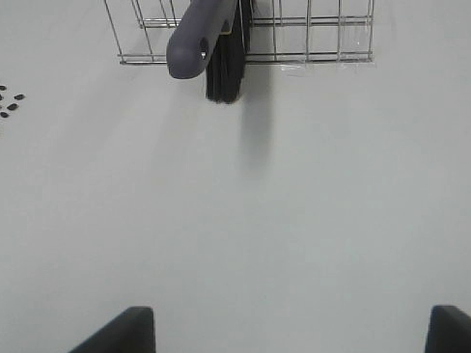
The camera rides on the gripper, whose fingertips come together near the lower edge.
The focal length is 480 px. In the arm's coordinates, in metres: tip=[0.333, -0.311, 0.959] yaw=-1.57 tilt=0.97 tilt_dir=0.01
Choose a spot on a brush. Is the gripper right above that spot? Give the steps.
Brush: pixel (213, 33)
Where the gripper would land: below the picture
Error right in the picture ≈ -0.057 m
Error up in the picture ≈ 0.298 m
Picture right, in the arm's axes = (cos(yaw), sin(yaw)) = (cos(-1.57), sin(-1.57)) = (0.001, -1.000)
Picture up, in the arm's axes = (-sin(yaw), cos(yaw)) = (1.000, 0.001)
Move = error right × picture right + error up × picture up = -0.057 × (0.001, -1.000) + 0.298 × (1.000, 0.001) = (0.298, 0.057) m
Target = tip + move = (0.333, -0.311) + (0.298, 0.057) = (0.631, -0.254) m
Length of the move = √(0.298² + 0.057²) = 0.303 m
Lined up (within 0.02 m)? 0.303 ≥ 0.02, so no
